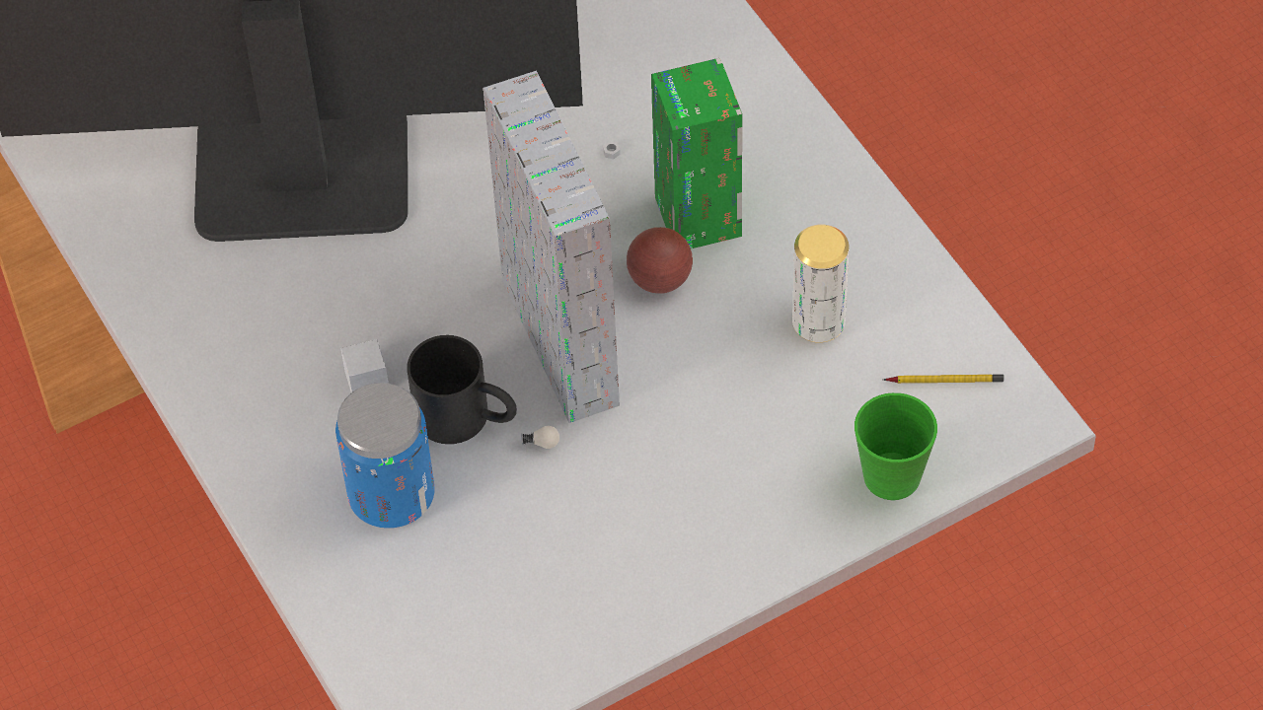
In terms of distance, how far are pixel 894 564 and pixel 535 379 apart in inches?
34.03

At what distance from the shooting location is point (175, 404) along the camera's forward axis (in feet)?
10.419

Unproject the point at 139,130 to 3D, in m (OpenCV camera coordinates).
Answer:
(-0.518, -0.236, 3.375)

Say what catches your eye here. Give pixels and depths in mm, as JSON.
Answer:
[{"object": "mug", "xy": [453, 390], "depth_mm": 3172}, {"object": "cup", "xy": [894, 443], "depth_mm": 3107}]

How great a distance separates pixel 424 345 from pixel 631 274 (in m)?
0.234

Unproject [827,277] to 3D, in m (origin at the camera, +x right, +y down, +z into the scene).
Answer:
(0.190, -0.075, 3.103)

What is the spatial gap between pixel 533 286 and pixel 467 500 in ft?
0.713

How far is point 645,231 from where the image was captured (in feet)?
10.530

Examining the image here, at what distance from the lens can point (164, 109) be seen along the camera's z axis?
3235mm

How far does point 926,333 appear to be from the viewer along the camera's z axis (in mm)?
3201

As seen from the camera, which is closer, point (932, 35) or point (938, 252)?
point (938, 252)

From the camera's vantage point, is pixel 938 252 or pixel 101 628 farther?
pixel 101 628

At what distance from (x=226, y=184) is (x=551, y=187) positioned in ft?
1.713

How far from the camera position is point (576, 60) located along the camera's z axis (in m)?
3.202

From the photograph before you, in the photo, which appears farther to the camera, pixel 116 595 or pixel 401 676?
pixel 116 595

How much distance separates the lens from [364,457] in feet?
9.808

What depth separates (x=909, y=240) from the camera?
3267 mm

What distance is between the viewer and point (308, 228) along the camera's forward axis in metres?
3.283
